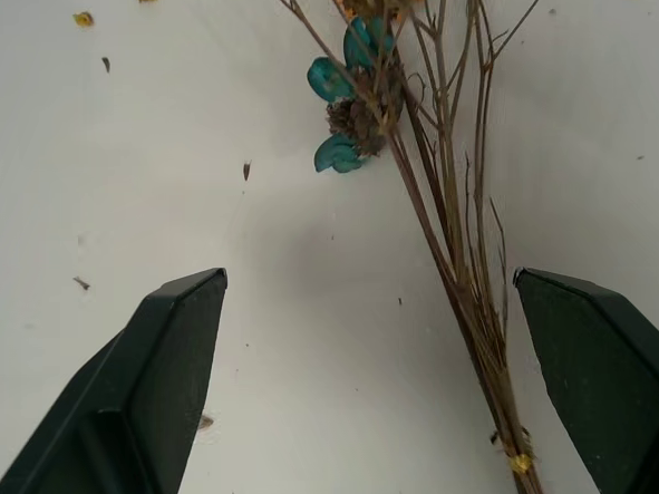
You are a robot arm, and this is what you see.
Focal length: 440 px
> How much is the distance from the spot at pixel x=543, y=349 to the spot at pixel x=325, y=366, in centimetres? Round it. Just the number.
7
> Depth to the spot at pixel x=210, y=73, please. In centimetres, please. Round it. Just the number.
17
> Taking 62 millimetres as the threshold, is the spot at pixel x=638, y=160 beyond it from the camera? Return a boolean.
True
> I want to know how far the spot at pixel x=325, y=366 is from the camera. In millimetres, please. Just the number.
145
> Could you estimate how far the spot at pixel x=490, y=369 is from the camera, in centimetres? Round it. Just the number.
14
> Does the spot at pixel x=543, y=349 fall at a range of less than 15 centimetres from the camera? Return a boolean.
True
